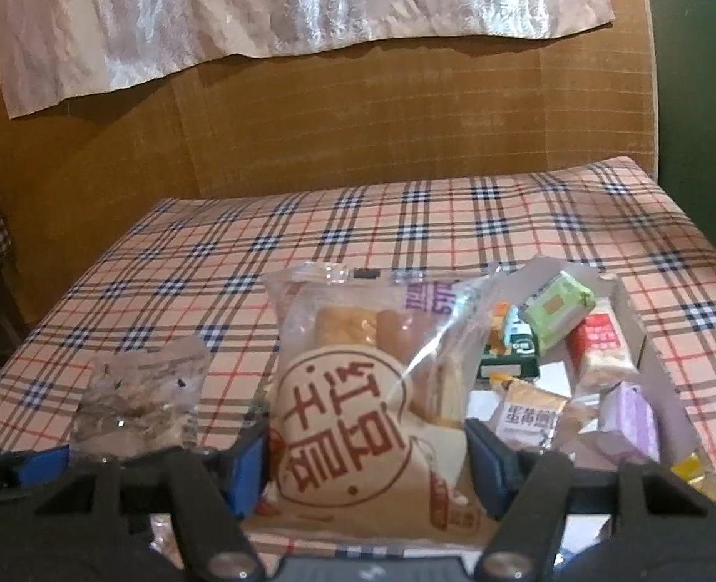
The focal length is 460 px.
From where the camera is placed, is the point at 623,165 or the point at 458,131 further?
the point at 458,131

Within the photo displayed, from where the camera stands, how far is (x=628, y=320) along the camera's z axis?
33.7cm

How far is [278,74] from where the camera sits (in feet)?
2.694

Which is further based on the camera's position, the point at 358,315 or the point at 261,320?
the point at 261,320

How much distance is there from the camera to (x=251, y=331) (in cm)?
46.1

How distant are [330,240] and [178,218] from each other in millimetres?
337

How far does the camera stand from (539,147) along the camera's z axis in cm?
87.8

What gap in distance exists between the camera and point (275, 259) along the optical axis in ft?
1.895

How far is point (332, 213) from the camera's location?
0.660 meters

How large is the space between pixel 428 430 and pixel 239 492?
48 millimetres

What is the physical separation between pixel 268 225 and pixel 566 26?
0.691 metres

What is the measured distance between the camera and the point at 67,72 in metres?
0.680

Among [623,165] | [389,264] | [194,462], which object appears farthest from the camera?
[623,165]

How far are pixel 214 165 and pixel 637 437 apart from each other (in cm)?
89.1

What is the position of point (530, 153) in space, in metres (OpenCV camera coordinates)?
(0.349, -0.285, 0.885)

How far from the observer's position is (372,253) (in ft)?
1.818

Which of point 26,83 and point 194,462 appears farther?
point 26,83

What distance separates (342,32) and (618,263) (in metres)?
0.630

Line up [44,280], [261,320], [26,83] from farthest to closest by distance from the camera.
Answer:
1. [44,280]
2. [26,83]
3. [261,320]

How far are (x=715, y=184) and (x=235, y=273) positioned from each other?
0.803m

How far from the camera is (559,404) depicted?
26.1cm

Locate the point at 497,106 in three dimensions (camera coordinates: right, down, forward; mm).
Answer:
(271, -367, 843)

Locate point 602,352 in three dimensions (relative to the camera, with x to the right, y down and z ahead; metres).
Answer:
(0.185, 0.044, 0.318)
